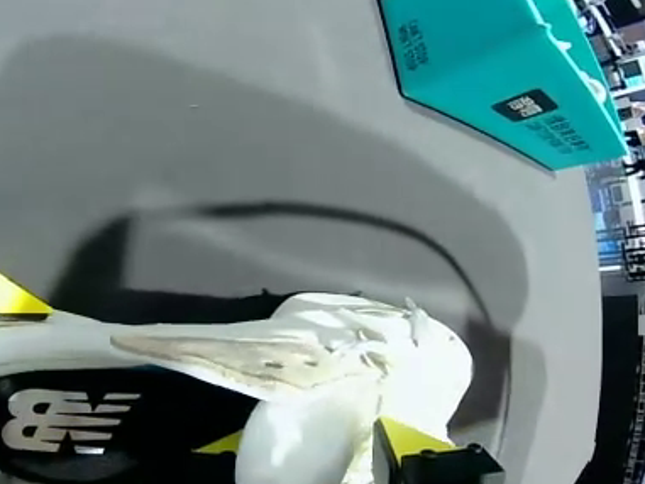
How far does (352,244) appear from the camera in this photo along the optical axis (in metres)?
0.236

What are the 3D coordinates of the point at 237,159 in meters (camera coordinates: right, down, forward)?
(-0.048, -0.048, 0.200)

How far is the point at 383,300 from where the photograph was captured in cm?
24.3

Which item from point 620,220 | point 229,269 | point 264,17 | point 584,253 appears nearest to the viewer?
point 229,269

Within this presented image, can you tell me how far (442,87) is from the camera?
271 mm

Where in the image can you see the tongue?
[288,347]

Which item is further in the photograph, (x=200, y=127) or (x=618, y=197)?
(x=618, y=197)

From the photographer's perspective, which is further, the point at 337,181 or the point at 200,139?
the point at 337,181

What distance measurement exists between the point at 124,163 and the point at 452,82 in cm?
24.7

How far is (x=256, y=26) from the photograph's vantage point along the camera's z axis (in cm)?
22.2

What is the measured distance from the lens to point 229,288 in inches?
7.30

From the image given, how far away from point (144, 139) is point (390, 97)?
0.199 m

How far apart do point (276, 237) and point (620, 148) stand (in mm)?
465

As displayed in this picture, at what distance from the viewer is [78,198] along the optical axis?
149 mm

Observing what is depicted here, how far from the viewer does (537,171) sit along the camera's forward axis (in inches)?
17.53

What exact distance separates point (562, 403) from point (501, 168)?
372 mm

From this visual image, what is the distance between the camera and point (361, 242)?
0.240m

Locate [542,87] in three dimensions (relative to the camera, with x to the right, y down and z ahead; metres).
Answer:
(0.189, -0.143, 0.252)
